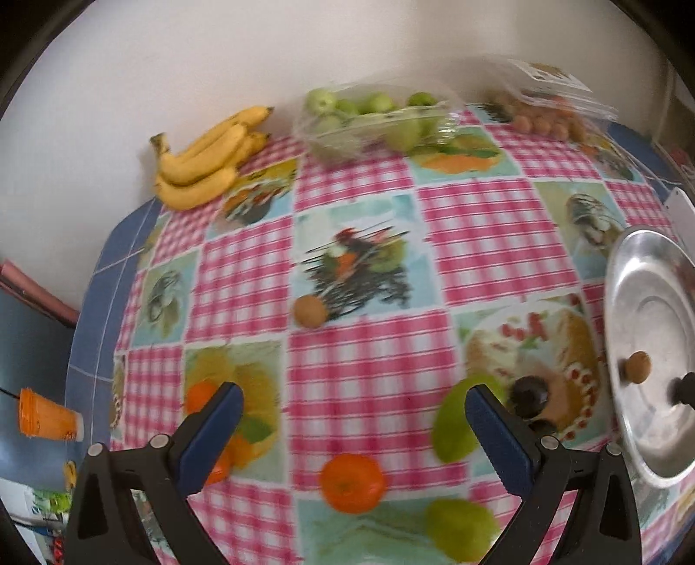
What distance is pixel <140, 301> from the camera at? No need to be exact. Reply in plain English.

From where the picture was taken, pixel <140, 301> is about 28 cm away.

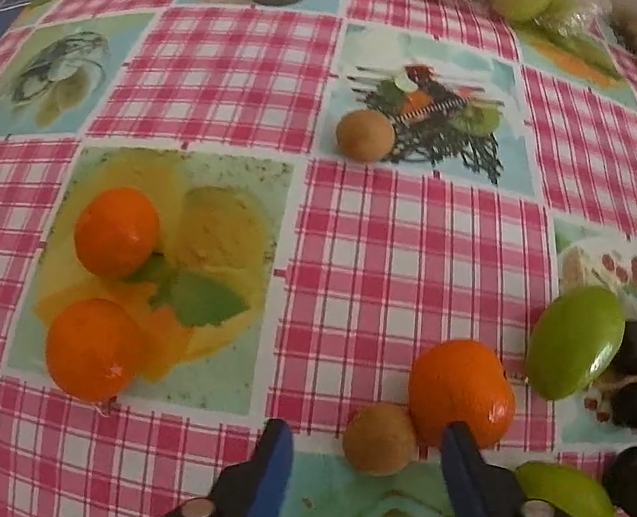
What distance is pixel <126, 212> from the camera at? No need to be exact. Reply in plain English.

From where the picture was taken, pixel <126, 212> is about 15 cm away.

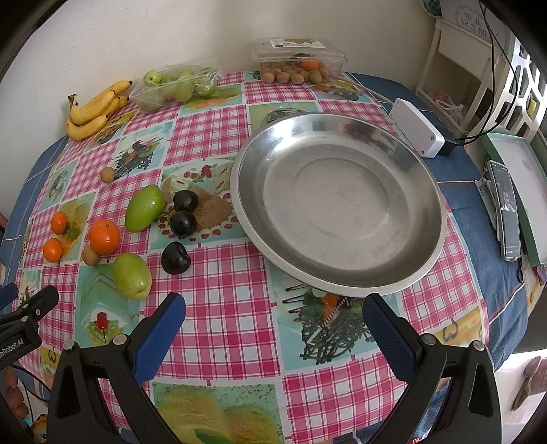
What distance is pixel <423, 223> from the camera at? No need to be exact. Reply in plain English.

From where the picture was taken, pixel <423, 223> is about 19 cm away.

